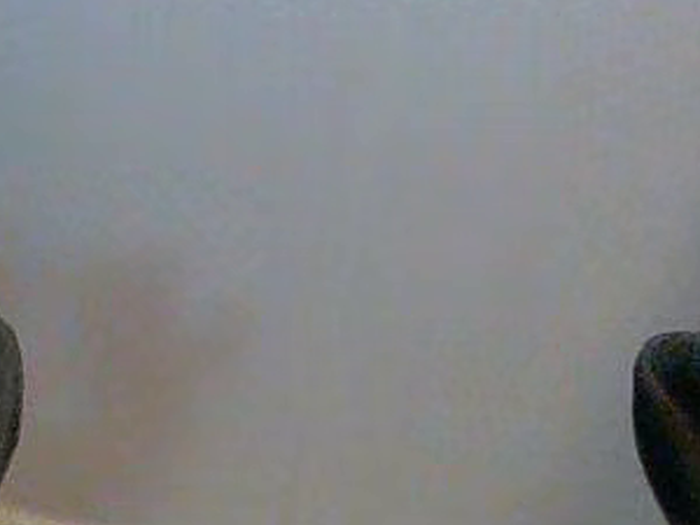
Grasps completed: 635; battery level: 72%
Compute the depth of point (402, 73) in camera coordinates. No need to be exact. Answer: 56 cm
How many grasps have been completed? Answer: 635 grasps have been completed.
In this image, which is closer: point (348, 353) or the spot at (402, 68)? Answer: the spot at (402, 68)
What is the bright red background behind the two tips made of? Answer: The background isn't bright red; it's mostly a dull grey.
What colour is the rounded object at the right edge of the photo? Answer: Black
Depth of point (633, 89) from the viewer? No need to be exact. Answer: 57 cm
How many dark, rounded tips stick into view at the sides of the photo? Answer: Two
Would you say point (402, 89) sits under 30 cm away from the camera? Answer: no
